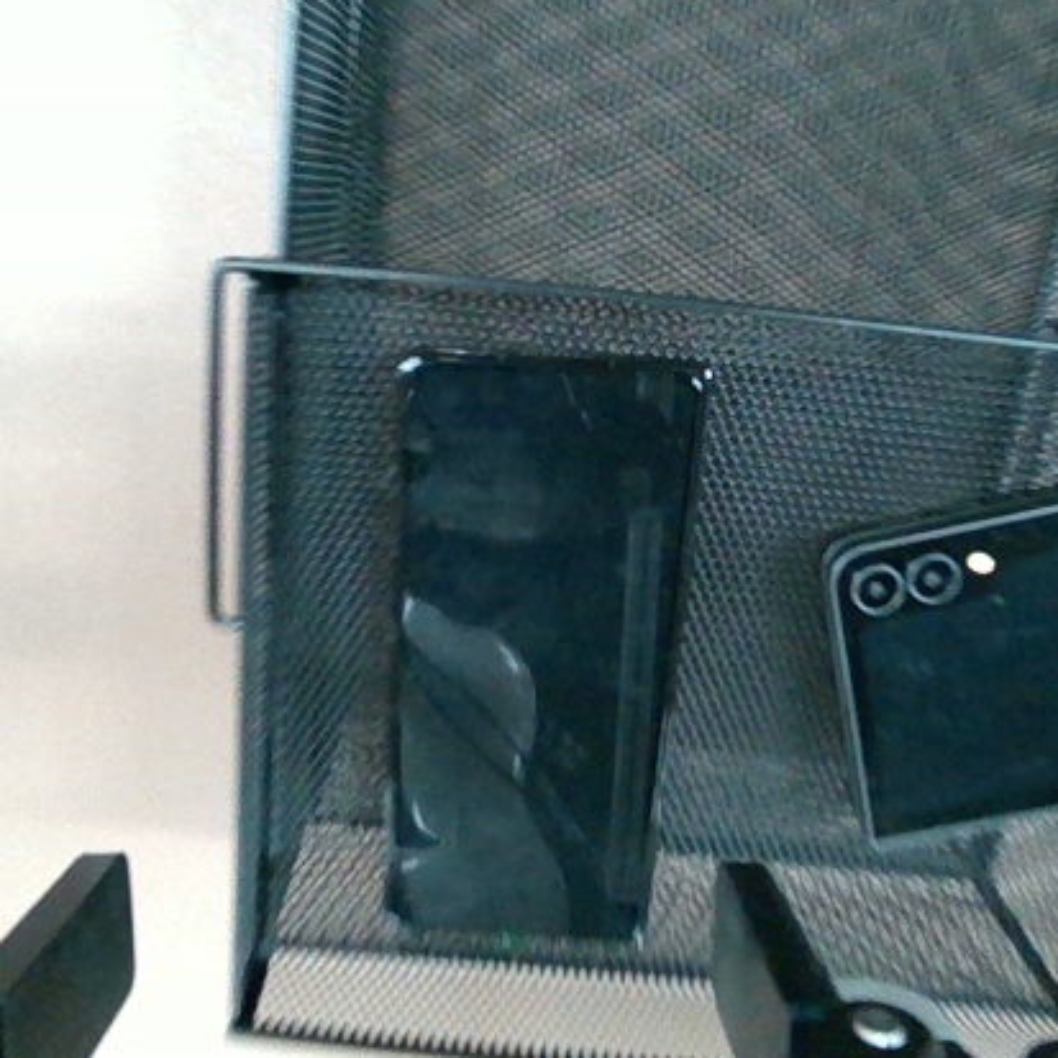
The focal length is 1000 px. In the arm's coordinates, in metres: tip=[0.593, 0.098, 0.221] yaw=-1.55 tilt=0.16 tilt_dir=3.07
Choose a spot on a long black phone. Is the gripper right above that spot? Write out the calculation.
Long black phone: pixel (541, 649)
Where the gripper would land: (457, 659)
Offset right in the picture ≈ 0.022 m
Offset up in the picture ≈ 0.003 m
Picture right, in the arm's axes = (cos(yaw), sin(yaw)) = (cos(-1.55), sin(-1.55)) = (0.021, -1.000)
Picture up, in the arm's axes = (-sin(yaw), cos(yaw)) = (1.000, 0.021)
Move = offset right × picture right + offset up × picture up = 0.022 × (0.021, -1.000) + 0.003 × (1.000, 0.021) = (0.003, -0.022) m
New position = tip + move = (0.593, 0.098) + (0.003, -0.022) = (0.596, 0.076) m
Length of the move = √(0.003² + (-0.022)²) = 0.022 m
Lined up (within 0.02 m)? 0.022 ≥ 0.02, so no
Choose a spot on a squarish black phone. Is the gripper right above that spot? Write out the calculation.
Squarish black phone: pixel (1002, 664)
Where the gripper would land: (457, 659)
Offset right in the picture ≈ 0.133 m
Offset up in the picture ≈ 0.003 m
Picture right, in the arm's axes = (cos(yaw), sin(yaw)) = (cos(-1.55), sin(-1.55)) = (0.021, -1.000)
Picture up, in the arm's axes = (-sin(yaw), cos(yaw)) = (1.000, 0.021)
Move = offset right × picture right + offset up × picture up = 0.133 × (0.021, -1.000) + 0.003 × (1.000, 0.021) = (0.006, -0.133) m
New position = tip + move = (0.593, 0.098) + (0.006, -0.133) = (0.599, -0.035) m
Length of the move = √(0.006² + (-0.133)²) = 0.133 m
Lined up (within 0.02 m)? 0.133 ≥ 0.02, so no
